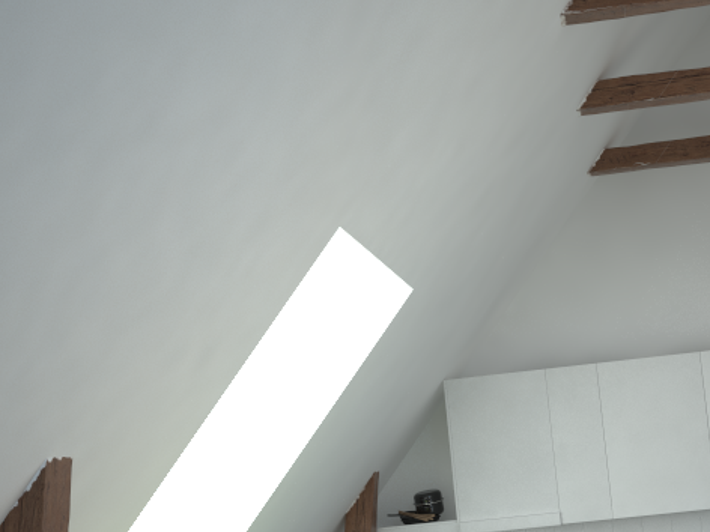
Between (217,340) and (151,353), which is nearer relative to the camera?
(151,353)

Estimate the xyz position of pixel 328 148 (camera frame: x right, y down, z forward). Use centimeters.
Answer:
(-7, -34, 395)

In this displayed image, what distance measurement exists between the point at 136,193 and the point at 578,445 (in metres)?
4.95

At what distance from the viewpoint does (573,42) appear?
225 inches

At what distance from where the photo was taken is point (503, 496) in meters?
7.59

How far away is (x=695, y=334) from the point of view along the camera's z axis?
7.96 meters

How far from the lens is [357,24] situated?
360 cm

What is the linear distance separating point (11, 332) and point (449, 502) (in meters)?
5.46

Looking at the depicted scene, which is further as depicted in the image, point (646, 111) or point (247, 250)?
point (646, 111)

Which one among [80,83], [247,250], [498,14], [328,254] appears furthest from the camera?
[328,254]

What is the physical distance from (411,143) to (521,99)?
1.08 m

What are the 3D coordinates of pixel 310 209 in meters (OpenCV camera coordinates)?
(-0.13, -0.17, 4.12)

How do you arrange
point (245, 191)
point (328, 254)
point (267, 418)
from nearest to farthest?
point (245, 191)
point (328, 254)
point (267, 418)

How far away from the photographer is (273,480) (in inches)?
230

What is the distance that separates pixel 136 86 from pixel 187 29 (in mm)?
163

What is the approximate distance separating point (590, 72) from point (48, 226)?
3.98 m

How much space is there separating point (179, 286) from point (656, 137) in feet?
17.1

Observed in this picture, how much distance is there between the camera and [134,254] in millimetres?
3264

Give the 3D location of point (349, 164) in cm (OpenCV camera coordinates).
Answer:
(-1, -31, 419)

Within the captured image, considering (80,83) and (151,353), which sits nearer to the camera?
(80,83)

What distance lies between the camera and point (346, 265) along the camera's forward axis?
5152 mm

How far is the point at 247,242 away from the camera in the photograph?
3.84 metres

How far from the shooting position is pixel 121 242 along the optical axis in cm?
317
